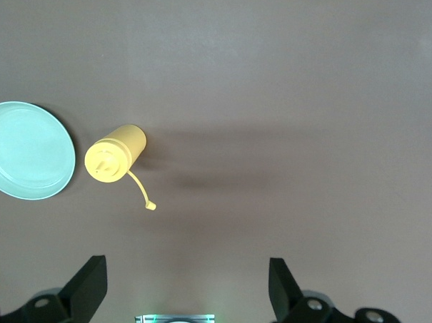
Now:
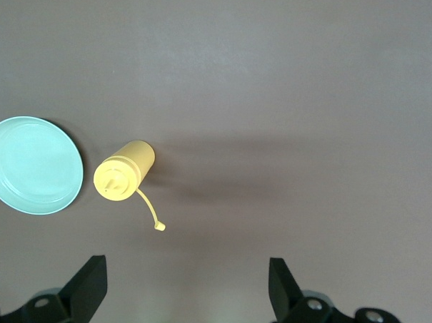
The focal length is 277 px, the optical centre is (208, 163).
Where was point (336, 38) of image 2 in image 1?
[325, 19]
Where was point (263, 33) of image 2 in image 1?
[251, 14]
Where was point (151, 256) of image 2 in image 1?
[145, 239]
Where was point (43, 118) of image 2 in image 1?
[33, 103]
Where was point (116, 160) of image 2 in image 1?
[107, 142]
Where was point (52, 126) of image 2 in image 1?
[42, 111]
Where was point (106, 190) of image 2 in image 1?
[96, 171]
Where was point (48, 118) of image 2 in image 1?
[38, 103]
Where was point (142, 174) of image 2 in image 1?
[133, 156]
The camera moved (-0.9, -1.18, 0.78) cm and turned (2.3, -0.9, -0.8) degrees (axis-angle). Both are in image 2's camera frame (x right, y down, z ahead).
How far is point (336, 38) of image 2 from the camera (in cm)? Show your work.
Match in image 1: (325, 19)
Lens distortion: small
Without the rotation = (325, 19) rotated by (-2.3, 0.9, 0.8) degrees = (330, 34)
Disparity in x = 330 - 336 = -6 px, too small to triangulate
Estimated depth: about 49.4 cm
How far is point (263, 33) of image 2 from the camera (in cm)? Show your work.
Match in image 1: (251, 14)
Lens distortion: small
Without the rotation = (251, 14) rotated by (-2.3, 0.9, 0.8) degrees = (257, 28)
Disparity in x = 257 - 263 = -6 px, too small to triangulate
Estimated depth: about 49.3 cm
